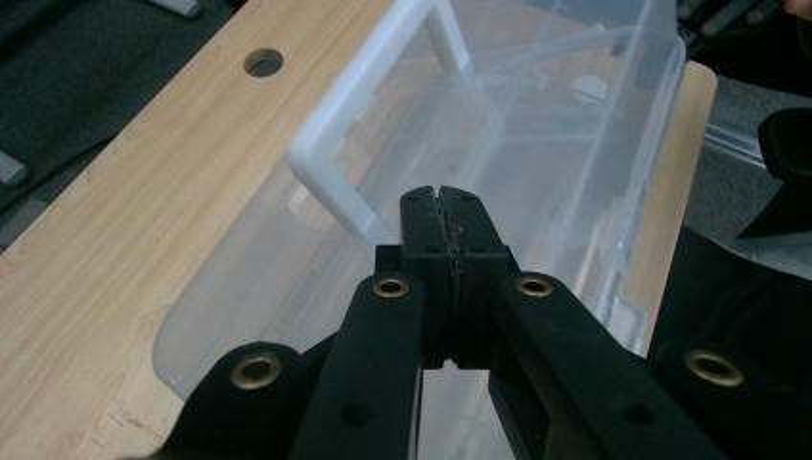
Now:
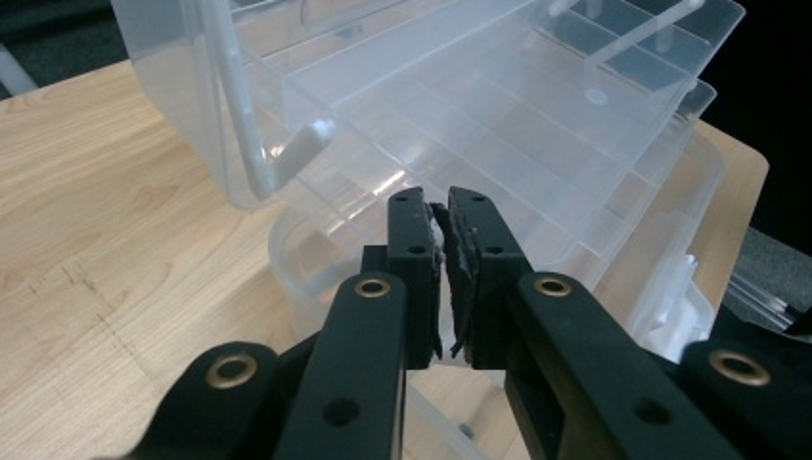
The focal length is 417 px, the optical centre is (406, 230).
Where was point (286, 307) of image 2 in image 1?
hidden
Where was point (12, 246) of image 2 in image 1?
[61, 408]
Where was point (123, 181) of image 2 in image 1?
[122, 315]
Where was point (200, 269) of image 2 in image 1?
hidden
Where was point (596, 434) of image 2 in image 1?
on the gripper
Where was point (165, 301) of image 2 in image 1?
hidden
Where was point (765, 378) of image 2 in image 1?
on the gripper
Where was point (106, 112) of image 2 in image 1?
[78, 248]
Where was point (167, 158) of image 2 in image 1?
[149, 278]
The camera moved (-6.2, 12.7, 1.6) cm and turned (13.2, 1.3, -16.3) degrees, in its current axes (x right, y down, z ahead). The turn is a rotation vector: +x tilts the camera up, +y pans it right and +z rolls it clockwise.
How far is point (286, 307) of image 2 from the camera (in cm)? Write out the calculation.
Same point in image 1: hidden, so can't triangulate
Estimated depth ≈ 30.4 cm
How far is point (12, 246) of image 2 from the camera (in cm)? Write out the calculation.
Same point in image 1: (61, 408)
Lens distortion: small
Without the rotation = (61, 408) rotated by (-13.2, -1.3, 16.3) degrees = (-50, 413)
Disparity in y = 413 - 246 = 167 px
Pixels from centre = 413 - 230 = 183 px
Depth = (focal length · move down - pixels from centre · move ahead) / disparity = (417 · 12.7 - 183 · 1.6) / 167 = (5295.9 - 292.8) / 167 = 5003.1 / 167 = 30.0 cm
